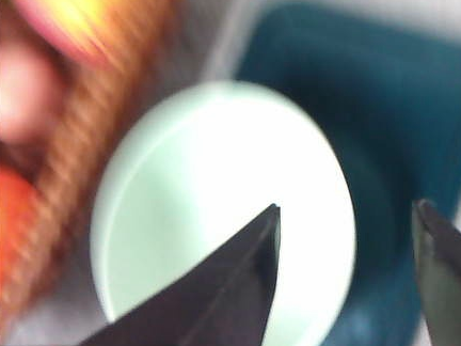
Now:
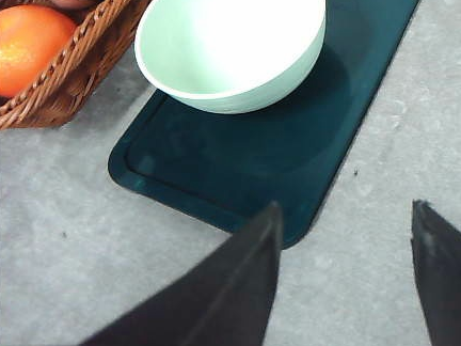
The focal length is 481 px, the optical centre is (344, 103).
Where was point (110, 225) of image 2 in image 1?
out of view
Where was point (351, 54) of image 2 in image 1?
[388, 228]
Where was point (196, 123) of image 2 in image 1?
hidden
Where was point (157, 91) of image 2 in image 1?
hidden
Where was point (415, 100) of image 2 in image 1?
out of view
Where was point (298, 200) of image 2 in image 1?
out of view
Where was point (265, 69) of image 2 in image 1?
hidden
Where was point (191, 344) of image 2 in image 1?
on the gripper
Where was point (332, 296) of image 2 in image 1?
out of view
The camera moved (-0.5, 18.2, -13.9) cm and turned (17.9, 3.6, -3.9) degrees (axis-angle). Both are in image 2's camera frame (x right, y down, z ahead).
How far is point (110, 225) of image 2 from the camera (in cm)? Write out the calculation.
In image 1: out of view, so can't triangulate
Depth ≈ 33.0 cm
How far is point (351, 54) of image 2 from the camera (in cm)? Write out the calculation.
In image 1: (388, 228)
Lens distortion: small
With the camera's turn undone = (388, 228) rotated by (-17.9, -3.6, 3.9) degrees = (346, 410)
Parallax in y = 410 - 54 = 356 px
Pixels from centre = 410 - 103 = 307 px
Depth = (focal length * move down - pixels from centre * move ahead) / parallax = (481 * 18.2 - 307 * (-13.9)) / 356 = (8754.2 - (-4267.3)) / 356 = 13021.5 / 356 = 36.6 cm
